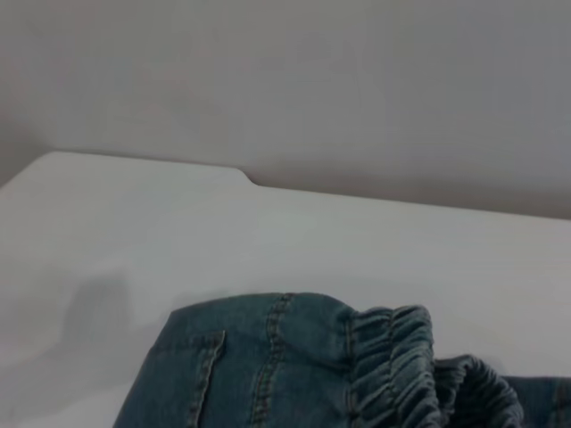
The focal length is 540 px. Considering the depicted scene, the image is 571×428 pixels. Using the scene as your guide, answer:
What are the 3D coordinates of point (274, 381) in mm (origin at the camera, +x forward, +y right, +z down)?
(318, -10, 97)

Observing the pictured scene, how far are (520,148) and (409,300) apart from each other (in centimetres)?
13.8

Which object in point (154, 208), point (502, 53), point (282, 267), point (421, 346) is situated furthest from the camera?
point (154, 208)

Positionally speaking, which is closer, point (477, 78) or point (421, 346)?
point (421, 346)

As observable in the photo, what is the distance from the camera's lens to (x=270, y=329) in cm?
34.5

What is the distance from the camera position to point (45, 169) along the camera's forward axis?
30.84 inches

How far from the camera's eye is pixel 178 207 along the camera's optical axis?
0.58 metres

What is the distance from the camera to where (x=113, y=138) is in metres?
0.69

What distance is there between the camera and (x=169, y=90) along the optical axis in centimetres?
55.9

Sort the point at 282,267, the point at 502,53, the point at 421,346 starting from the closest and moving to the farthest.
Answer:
the point at 421,346
the point at 502,53
the point at 282,267

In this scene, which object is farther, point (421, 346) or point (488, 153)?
point (488, 153)

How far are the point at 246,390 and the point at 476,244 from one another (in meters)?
0.20

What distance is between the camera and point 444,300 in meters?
0.38

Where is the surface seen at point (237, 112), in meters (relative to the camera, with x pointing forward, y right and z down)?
(0.531, -0.053, -0.101)

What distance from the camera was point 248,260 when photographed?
1.568 ft

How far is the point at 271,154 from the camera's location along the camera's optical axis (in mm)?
550

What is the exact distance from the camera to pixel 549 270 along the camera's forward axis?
365mm

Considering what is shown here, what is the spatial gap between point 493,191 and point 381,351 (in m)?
0.20

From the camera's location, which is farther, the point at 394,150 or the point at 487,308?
the point at 394,150

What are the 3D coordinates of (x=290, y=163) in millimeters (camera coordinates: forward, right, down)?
(545, -1, -53)

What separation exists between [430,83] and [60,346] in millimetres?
376

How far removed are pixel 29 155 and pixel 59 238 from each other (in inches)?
11.97

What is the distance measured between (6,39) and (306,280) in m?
0.48
